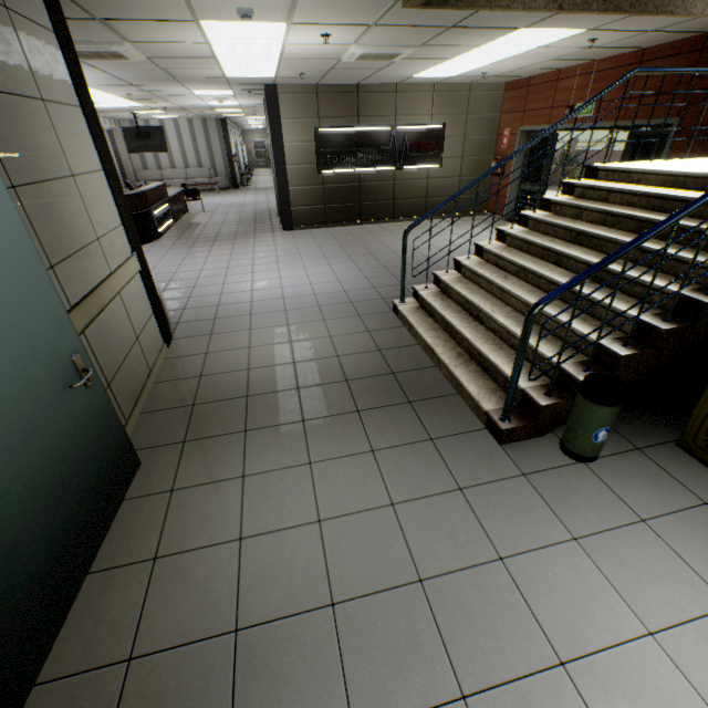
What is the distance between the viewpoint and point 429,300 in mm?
4504

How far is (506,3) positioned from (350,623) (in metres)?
5.39

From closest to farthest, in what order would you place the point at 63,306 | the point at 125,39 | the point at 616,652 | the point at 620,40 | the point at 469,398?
the point at 616,652, the point at 63,306, the point at 469,398, the point at 125,39, the point at 620,40

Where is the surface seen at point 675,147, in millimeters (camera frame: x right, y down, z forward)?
(5192, -3333, 5719)

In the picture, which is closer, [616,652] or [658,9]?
[616,652]

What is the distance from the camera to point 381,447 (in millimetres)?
2854

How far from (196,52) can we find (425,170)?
6484 mm

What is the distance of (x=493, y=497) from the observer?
2.43m

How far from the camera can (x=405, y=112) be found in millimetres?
9125

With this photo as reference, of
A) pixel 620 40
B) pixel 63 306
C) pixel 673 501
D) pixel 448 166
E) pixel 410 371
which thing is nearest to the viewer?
pixel 63 306

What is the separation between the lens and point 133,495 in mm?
2537

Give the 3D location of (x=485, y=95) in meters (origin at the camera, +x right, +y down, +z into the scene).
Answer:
(3.46, -6.82, 9.35)

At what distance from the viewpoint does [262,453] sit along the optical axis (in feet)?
9.32

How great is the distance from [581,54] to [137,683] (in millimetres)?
9645

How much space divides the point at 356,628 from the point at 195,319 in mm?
4427

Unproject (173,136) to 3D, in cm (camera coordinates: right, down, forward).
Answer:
(-912, -1096, 1784)

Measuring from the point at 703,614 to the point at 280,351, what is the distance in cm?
384

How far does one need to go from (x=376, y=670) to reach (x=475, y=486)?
1262mm

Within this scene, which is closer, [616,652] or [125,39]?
[616,652]

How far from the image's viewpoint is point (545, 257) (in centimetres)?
402

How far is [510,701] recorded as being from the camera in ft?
5.09

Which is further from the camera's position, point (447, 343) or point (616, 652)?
point (447, 343)

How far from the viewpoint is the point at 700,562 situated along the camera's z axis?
2.02 metres
